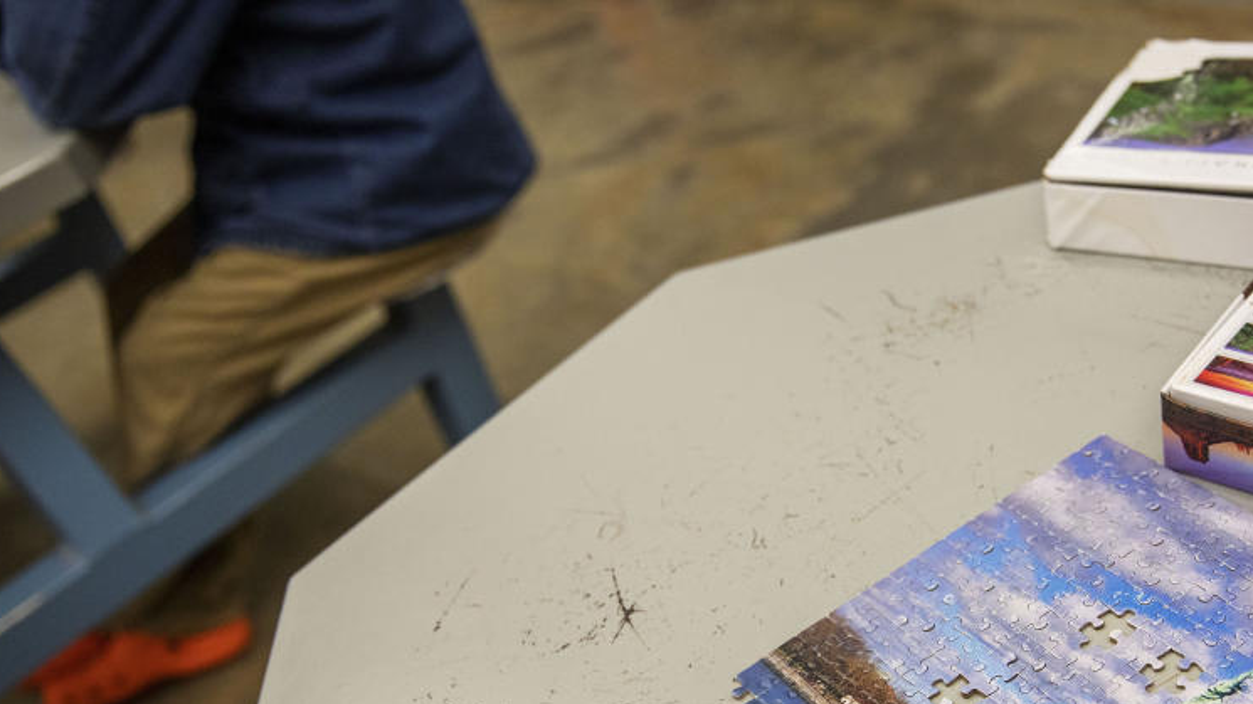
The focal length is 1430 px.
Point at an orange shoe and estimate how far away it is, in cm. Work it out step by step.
Position in the image: (143, 666)
Edges: (44, 699), (251, 629)
Size in the image = sqrt((251 - 44)^2 + (699 - 629)^2) = 219 px
Physical size: about 25.0 cm
Depth = focal length * physical size / size in the image = 1430 * 25.0 / 219 = 163.2 cm
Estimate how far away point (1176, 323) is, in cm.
102.6
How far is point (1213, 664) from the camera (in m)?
0.84
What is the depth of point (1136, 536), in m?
0.91
